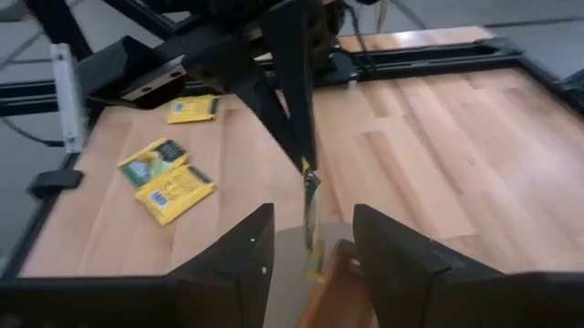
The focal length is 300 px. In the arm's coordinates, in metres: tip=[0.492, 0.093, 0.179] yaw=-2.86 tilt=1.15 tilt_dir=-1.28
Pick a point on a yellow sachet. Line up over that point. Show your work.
Yellow sachet: pixel (177, 189)
Where the gripper would land: below the image
Gap right in the image ≈ -0.151 m
Gap up in the image ≈ 0.166 m
Image right, in the arm's axes = (cos(yaw), sin(yaw)) = (cos(-2.86), sin(-2.86)) = (-0.961, -0.278)
Image up, in the arm's axes = (-sin(yaw), cos(yaw)) = (0.278, -0.961)
Move = gap right × image right + gap up × image up = -0.151 × (-0.961, -0.278) + 0.166 × (0.278, -0.961) = (0.191, -0.118) m
Goal = tip + move = (0.492, 0.093) + (0.191, -0.118) = (0.683, -0.025) m
Length of the move = √(0.191² + (-0.118)²) = 0.225 m
Already lined up (within 0.02 m)? 0.225 ≥ 0.02, so no
